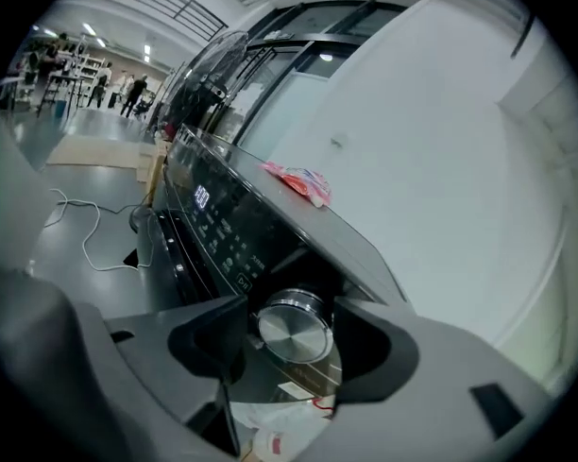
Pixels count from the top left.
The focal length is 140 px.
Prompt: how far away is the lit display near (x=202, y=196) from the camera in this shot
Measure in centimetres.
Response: 16.6 centimetres.

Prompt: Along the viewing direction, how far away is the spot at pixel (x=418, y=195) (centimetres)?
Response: 61.3 centimetres.

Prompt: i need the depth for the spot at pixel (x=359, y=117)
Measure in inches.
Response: 28.1 inches.

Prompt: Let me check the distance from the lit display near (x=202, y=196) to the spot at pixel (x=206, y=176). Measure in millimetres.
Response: 27 millimetres.

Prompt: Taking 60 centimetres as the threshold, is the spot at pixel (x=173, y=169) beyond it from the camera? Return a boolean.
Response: False

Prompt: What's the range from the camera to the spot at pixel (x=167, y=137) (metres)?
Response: 1.531 metres.

